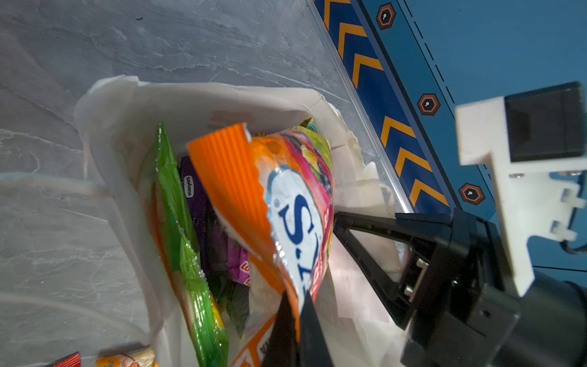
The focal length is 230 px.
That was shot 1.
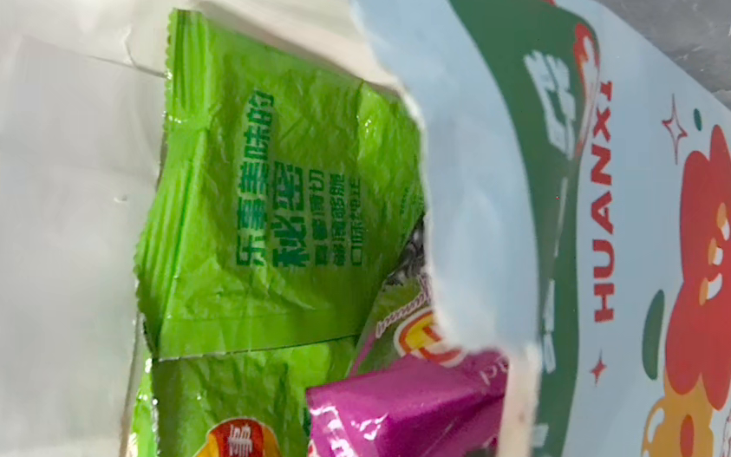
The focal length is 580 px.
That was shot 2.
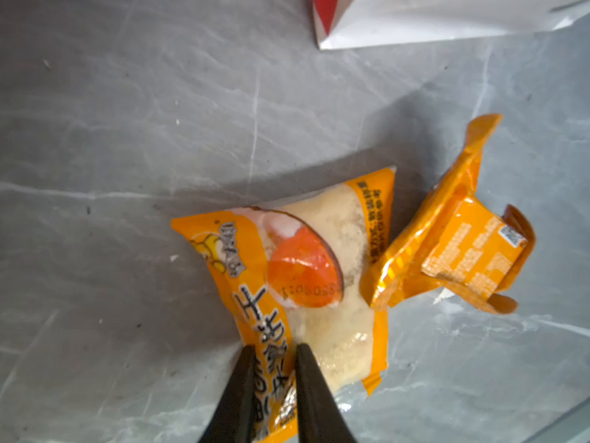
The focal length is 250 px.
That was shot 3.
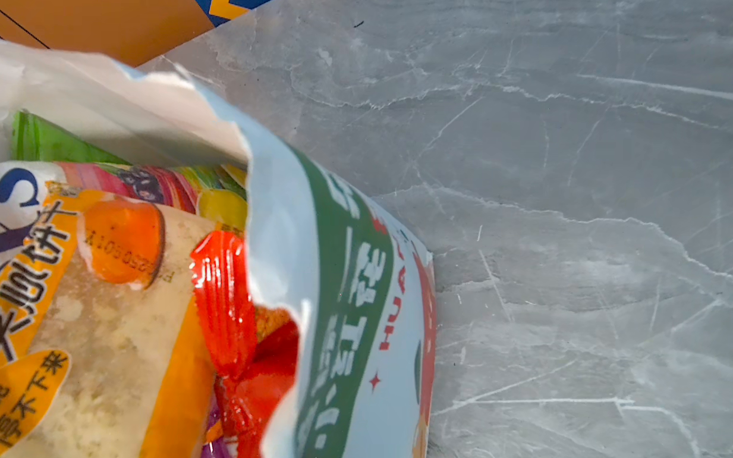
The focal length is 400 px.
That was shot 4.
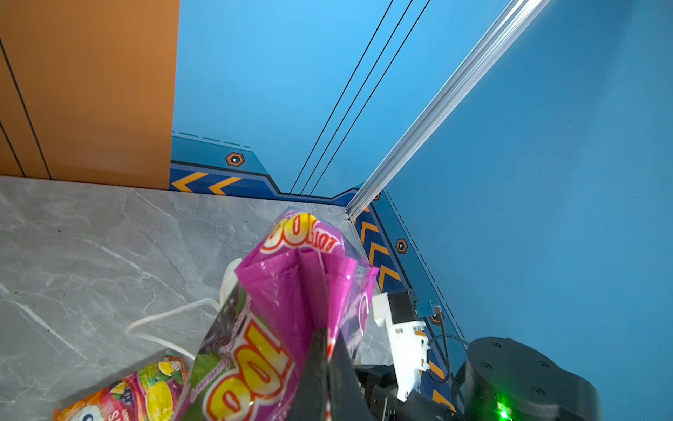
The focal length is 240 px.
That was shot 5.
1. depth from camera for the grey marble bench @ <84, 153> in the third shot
The scene depth at the grey marble bench @ <84, 153> in the third shot is 0.078 m.
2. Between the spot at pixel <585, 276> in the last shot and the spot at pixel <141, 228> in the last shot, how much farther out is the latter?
The extra depth of the spot at pixel <141, 228> in the last shot over the spot at pixel <585, 276> in the last shot is 0.091 m.
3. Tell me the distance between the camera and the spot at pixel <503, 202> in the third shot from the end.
The z-distance from the camera to the spot at pixel <503, 202> in the third shot from the end is 0.125 m.
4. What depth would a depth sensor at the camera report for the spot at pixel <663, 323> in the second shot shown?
The range from the camera to the spot at pixel <663, 323> in the second shot shown is 0.127 m.
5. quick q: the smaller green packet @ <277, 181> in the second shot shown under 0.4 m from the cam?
yes
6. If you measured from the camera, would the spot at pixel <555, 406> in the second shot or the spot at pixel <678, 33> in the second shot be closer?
When the spot at pixel <555, 406> in the second shot and the spot at pixel <678, 33> in the second shot are compared by distance to the camera, the closer is the spot at pixel <555, 406> in the second shot.
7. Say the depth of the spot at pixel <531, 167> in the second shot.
The photo places the spot at pixel <531, 167> in the second shot at a depth of 0.086 m.
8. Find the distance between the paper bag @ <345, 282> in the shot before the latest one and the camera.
The paper bag @ <345, 282> in the shot before the latest one is at a depth of 0.092 m.
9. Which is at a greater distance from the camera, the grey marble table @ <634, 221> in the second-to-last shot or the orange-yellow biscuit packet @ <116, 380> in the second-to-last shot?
Depth comparison of the grey marble table @ <634, 221> in the second-to-last shot and the orange-yellow biscuit packet @ <116, 380> in the second-to-last shot: the farther is the grey marble table.
